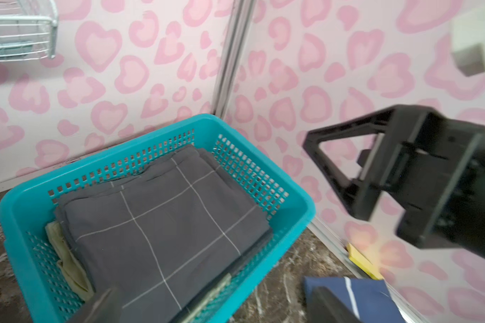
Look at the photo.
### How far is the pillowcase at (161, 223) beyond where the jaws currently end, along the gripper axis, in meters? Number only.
0.173

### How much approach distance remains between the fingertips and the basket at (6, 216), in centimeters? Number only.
14.0

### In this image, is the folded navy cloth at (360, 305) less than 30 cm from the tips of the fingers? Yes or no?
No

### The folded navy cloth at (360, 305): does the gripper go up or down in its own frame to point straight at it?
down

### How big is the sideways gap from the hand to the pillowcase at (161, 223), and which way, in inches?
2.6 to the left

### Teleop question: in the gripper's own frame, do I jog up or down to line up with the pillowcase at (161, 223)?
down

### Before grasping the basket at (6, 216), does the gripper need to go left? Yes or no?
Yes

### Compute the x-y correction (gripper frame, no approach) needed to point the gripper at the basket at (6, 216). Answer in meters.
0.223 to the left, then 0.075 down

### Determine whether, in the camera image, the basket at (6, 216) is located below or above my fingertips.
Above

